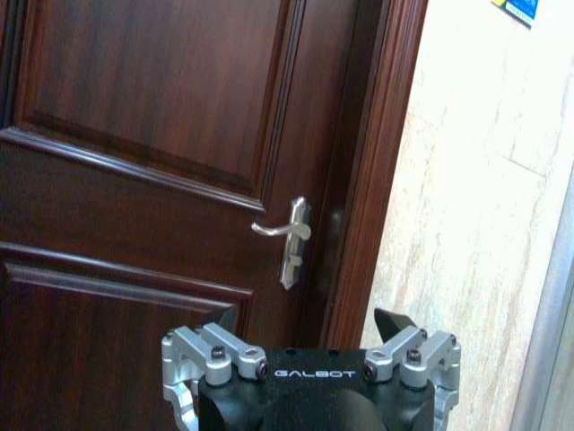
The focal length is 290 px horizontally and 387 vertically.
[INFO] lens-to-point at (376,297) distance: 57.4 cm.
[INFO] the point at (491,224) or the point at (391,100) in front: The point at (391,100).
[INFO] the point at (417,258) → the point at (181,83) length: 51.5 cm.
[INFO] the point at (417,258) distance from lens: 59.4 cm.
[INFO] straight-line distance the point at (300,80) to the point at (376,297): 35.4 cm.
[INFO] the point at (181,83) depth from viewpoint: 52.9 cm.
